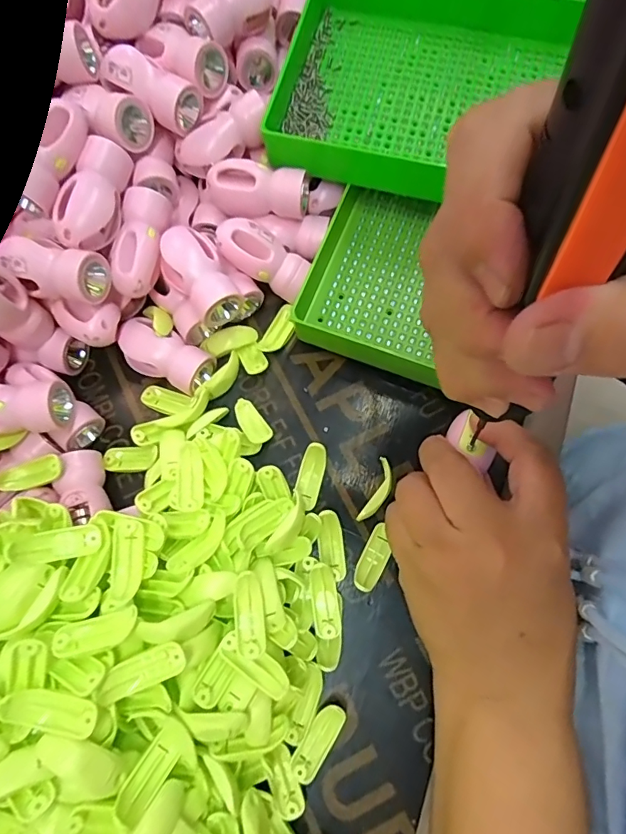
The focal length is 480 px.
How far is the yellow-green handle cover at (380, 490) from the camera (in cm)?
29.9
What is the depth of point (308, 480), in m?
0.302
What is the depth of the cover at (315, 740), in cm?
26.4
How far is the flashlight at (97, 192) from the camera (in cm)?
28.8
